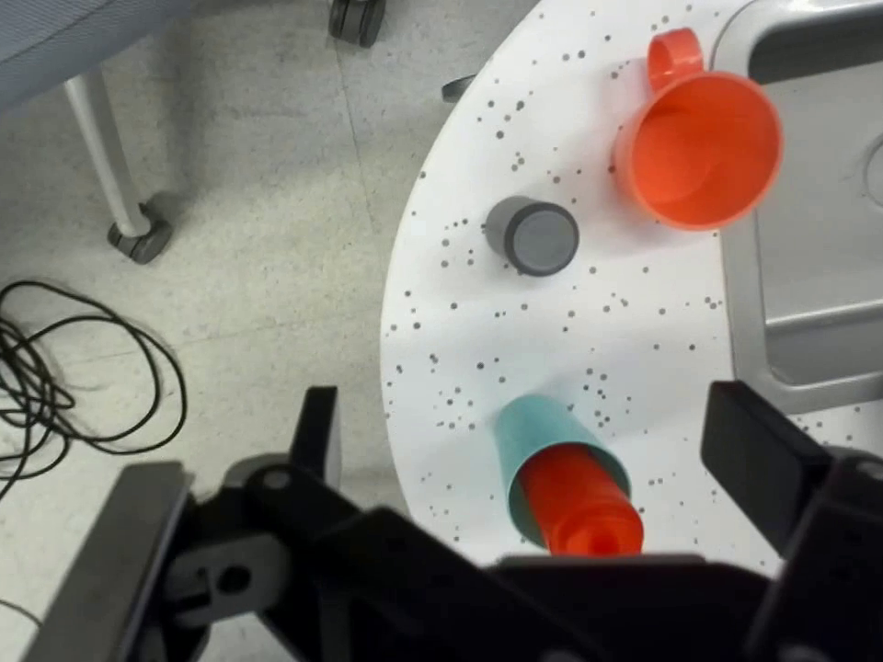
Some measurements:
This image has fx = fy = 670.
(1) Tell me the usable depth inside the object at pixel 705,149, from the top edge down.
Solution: Approximately 4.0 centimeters.
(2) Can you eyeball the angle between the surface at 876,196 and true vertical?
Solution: Approximately 86°.
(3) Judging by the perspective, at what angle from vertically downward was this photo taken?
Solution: Approximately 14°.
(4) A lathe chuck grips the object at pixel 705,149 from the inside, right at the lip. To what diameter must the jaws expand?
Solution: Approximately 5.1 centimeters.
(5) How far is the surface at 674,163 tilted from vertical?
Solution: Approximately 79°.
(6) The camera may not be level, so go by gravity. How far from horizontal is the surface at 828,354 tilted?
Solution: Approximately 82°.
